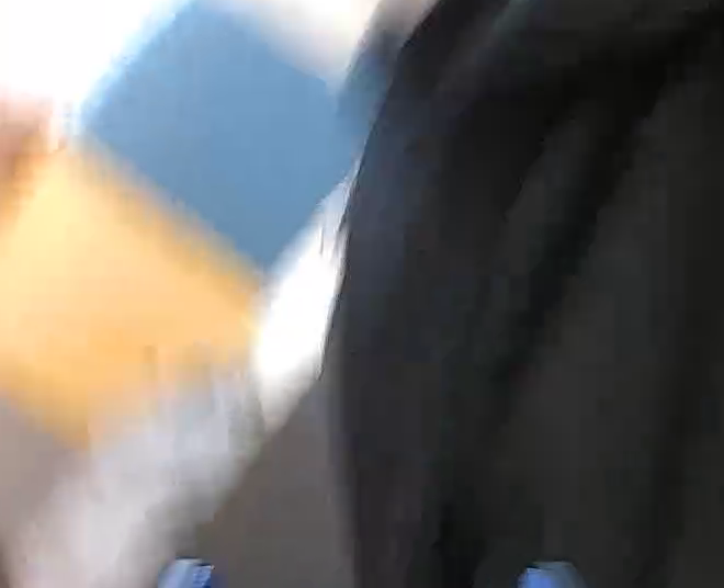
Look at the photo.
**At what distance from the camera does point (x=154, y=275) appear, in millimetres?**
Point (x=154, y=275) appears at a camera distance of 1110 millimetres.

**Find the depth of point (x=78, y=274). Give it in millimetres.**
The estimated depth of point (x=78, y=274) from the camera is 1102 millimetres.

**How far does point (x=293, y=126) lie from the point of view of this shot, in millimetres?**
In this image, the depth of point (x=293, y=126) is roughly 1096 millimetres.

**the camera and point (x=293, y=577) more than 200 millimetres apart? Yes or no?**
yes

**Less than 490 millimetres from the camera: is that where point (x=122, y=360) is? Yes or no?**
no

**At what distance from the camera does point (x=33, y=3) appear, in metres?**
The estimated depth of point (x=33, y=3) from the camera is 1.245 metres.

